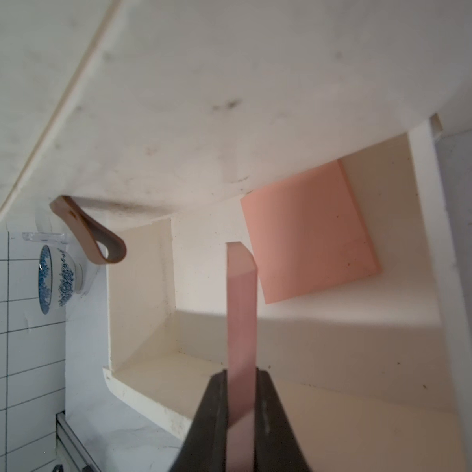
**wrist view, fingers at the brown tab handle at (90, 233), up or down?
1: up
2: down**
1

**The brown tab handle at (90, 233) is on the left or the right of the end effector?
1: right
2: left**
2

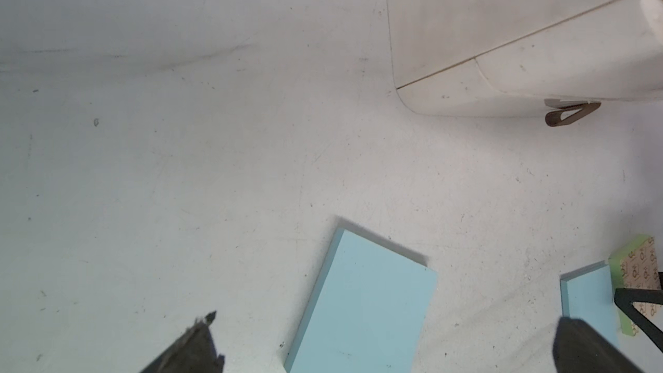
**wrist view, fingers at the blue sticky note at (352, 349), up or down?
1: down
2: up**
1

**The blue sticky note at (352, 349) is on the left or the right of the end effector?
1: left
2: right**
1

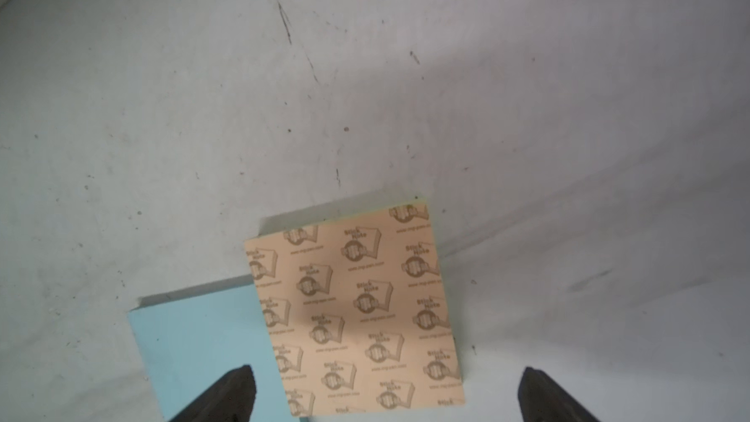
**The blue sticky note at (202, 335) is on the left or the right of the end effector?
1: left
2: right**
1

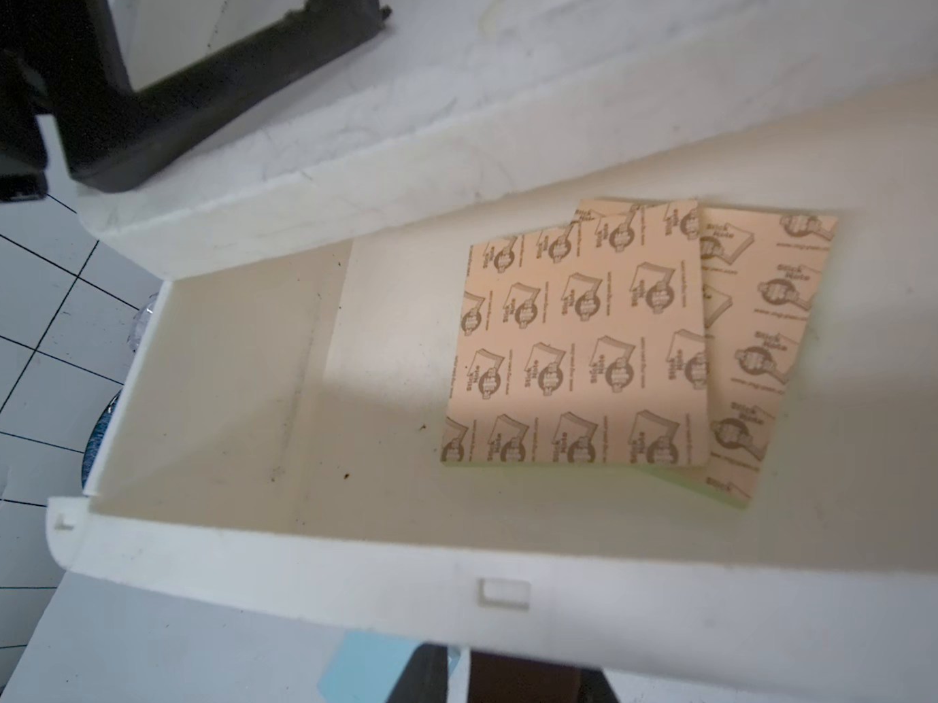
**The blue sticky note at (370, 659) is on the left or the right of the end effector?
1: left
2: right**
1

